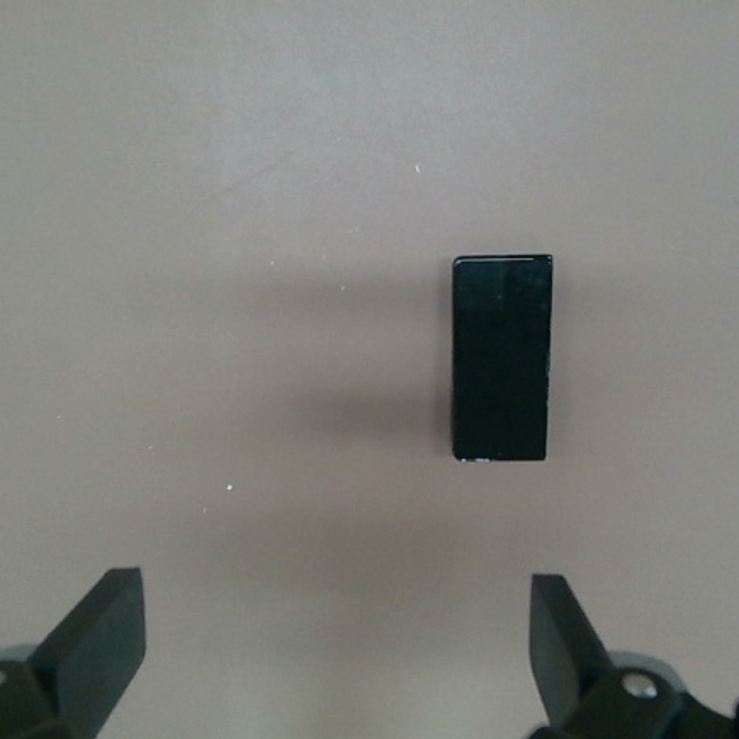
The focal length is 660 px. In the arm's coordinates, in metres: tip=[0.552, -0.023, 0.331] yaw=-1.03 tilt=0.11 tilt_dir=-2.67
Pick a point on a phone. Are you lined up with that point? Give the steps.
Phone: at (500, 357)
Where the gripper would land: (370, 329)
Error right in the image: about 0.095 m
Error up in the image: about -0.020 m
Image right, in the arm's axes = (cos(yaw), sin(yaw)) = (cos(-1.03), sin(-1.03)) = (0.515, -0.857)
Image up, in the arm's axes = (-sin(yaw), cos(yaw)) = (0.857, 0.515)
Move = error right * image right + error up * image up = 0.095 * (0.515, -0.857) + (-0.020) * (0.857, 0.515) = (0.032, -0.092) m
Goal = tip + move = (0.552, -0.023) + (0.032, -0.092) = (0.584, -0.115) m
Distance to move = sqrt(0.032^2 + (-0.092)^2) = 0.097 m
Lined up (within 0.02 m)? 0.097 >= 0.02, so no
